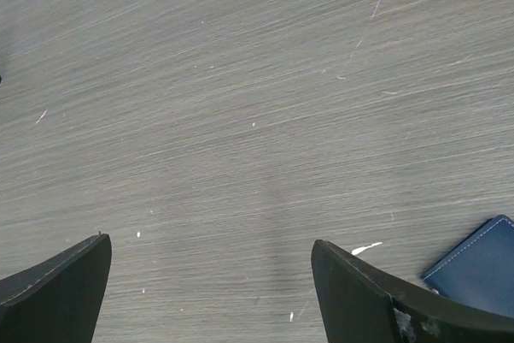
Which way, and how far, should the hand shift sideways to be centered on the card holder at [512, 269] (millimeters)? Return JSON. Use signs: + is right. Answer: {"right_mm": 220}
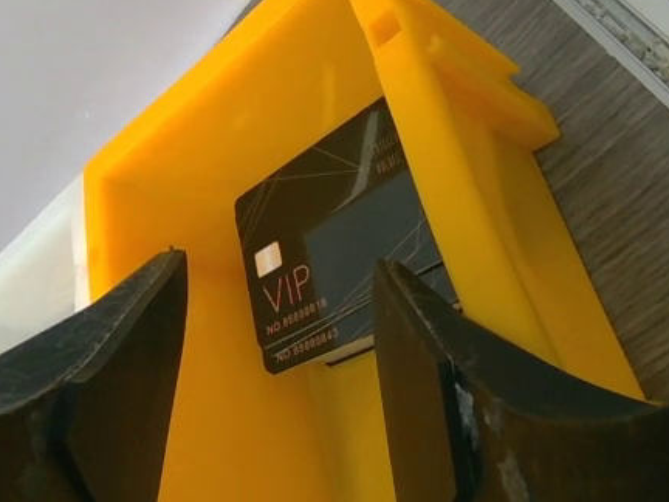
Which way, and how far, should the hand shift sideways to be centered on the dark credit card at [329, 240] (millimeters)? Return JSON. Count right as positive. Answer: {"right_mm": 16}
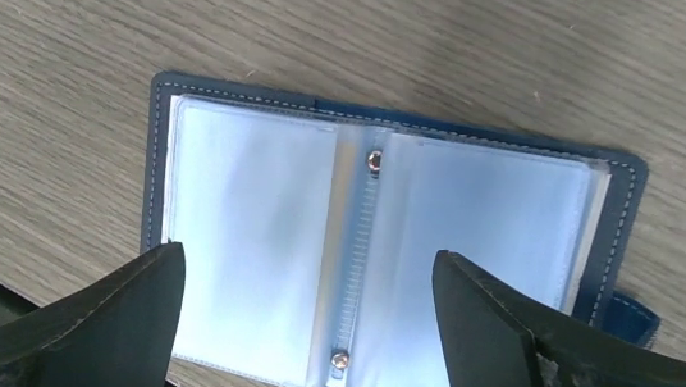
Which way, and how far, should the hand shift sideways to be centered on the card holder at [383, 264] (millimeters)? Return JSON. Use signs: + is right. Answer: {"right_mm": 25}
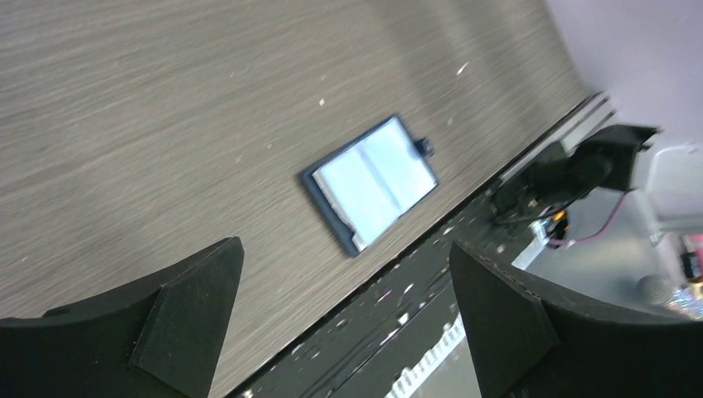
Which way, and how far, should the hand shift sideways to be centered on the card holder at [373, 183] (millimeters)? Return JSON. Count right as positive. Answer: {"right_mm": 28}
